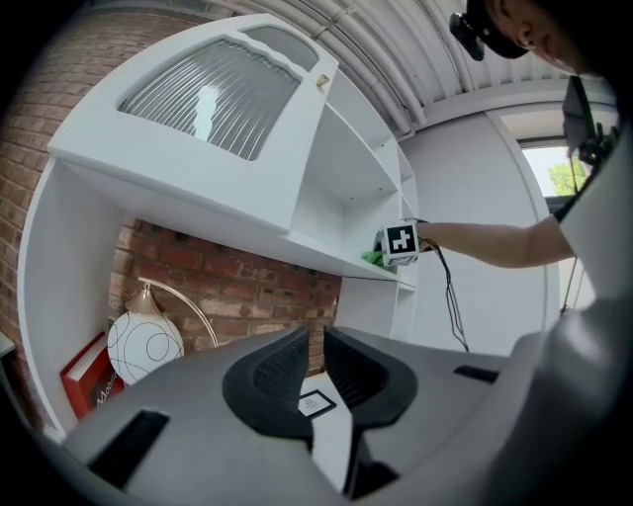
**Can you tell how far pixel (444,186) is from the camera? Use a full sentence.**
Relative to the camera, pixel (444,186) sits at a depth of 0.878 m.

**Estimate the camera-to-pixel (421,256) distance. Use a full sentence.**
In camera coordinates, pixel (421,256) has a depth of 0.917 m.

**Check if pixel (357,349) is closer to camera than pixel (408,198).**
yep

